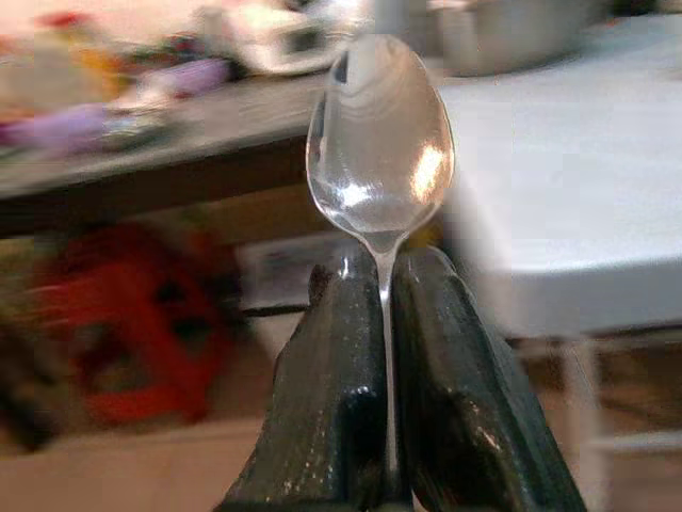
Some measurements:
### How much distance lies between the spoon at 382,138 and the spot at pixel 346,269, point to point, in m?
0.044 m

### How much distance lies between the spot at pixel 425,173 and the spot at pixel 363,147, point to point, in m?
0.018 m

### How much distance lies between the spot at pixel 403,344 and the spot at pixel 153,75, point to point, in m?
1.185 m

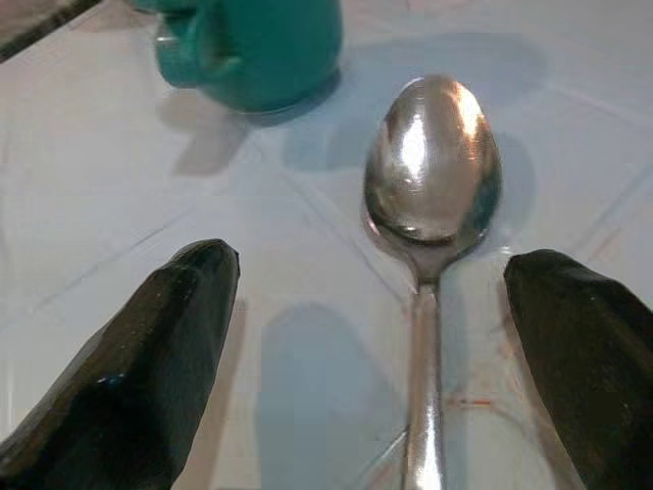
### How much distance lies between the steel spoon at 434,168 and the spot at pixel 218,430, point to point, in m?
0.087 m

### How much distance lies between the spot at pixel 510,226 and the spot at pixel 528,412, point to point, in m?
0.054 m

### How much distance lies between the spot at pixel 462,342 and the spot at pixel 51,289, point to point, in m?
0.131 m

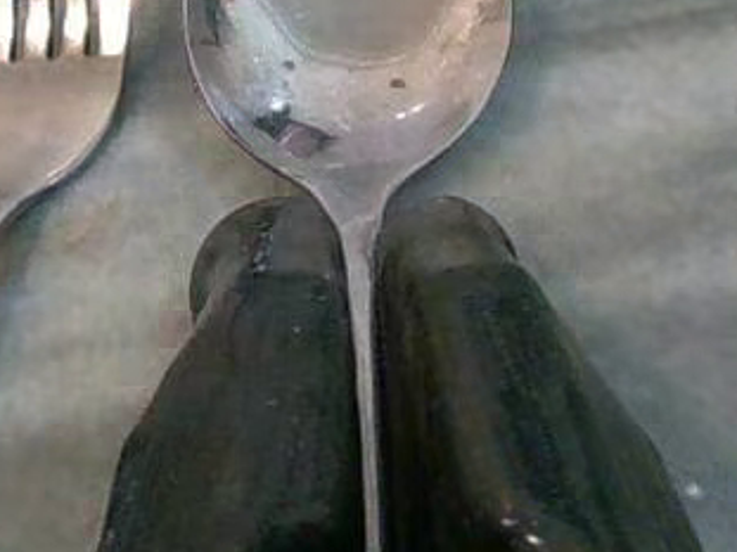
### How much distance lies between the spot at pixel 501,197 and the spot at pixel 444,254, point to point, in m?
0.021 m

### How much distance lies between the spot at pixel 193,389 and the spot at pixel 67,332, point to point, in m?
0.040 m

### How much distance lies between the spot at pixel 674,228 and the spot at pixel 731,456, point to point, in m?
0.025 m

